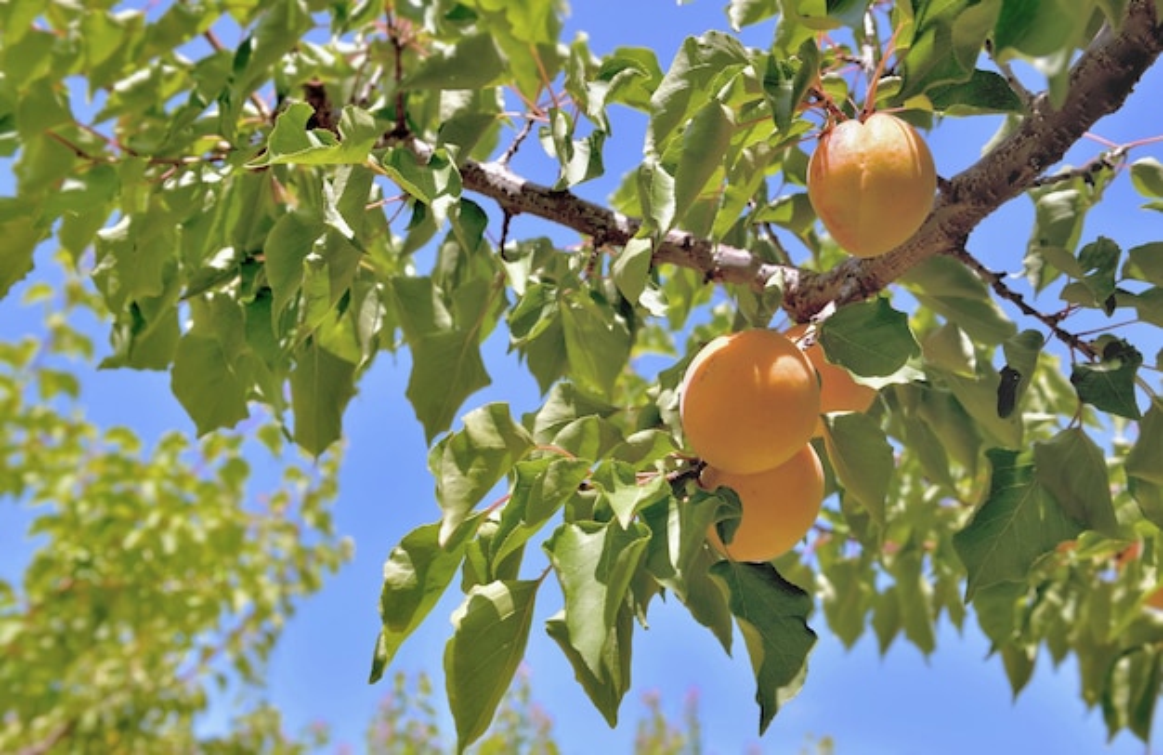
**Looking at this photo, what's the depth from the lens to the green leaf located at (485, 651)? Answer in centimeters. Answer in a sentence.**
From where the picture was taken, the green leaf located at (485, 651) is about 57.0 cm away.

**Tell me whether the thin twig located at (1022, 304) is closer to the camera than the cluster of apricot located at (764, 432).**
no

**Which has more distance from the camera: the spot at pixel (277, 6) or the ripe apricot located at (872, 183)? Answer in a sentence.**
Seen from the camera, of the ripe apricot located at (872, 183) and the spot at pixel (277, 6) the further one is the spot at pixel (277, 6).

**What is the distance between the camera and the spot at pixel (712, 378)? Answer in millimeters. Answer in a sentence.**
The spot at pixel (712, 378) appears at a camera distance of 598 mm.

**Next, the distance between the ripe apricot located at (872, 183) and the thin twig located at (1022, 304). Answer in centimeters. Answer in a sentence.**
The ripe apricot located at (872, 183) and the thin twig located at (1022, 304) are 14.7 cm apart.

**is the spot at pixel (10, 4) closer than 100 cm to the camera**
yes

